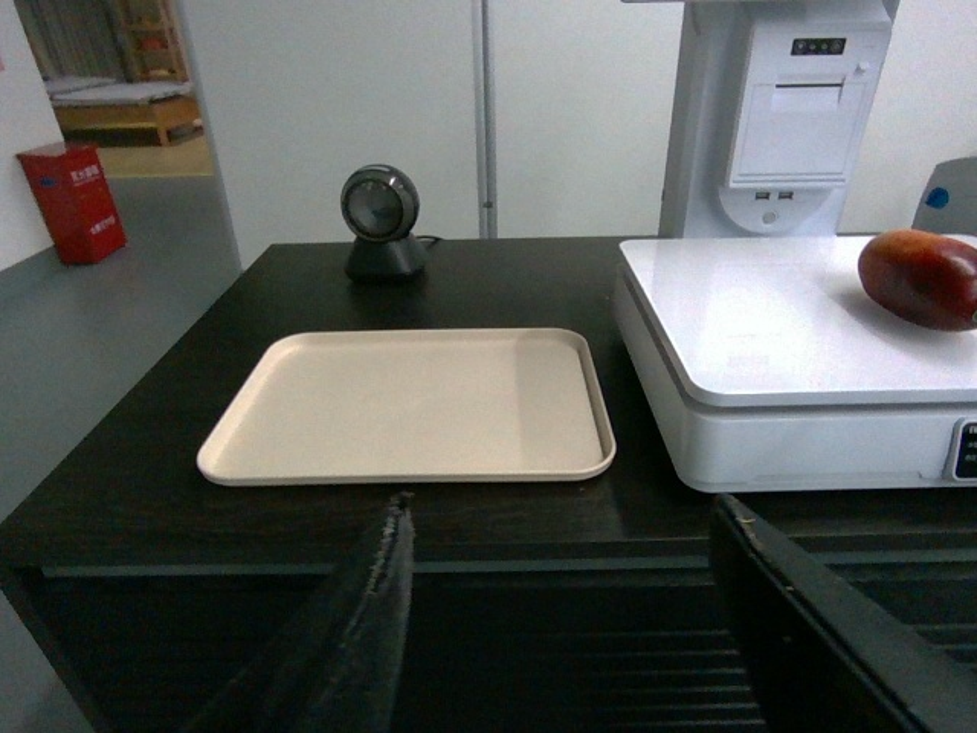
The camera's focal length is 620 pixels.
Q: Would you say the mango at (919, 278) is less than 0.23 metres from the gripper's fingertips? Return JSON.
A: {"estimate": false}
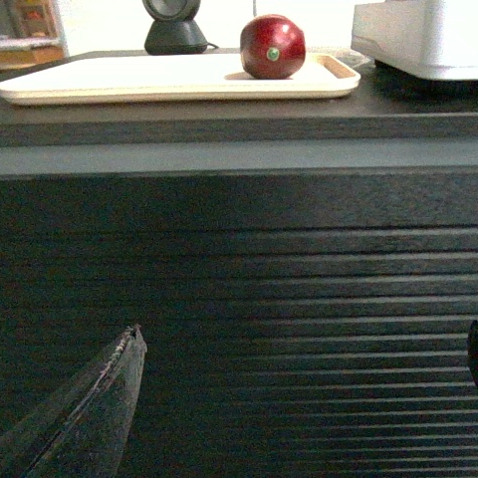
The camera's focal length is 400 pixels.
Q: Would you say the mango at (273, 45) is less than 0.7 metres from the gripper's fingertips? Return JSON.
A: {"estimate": true}
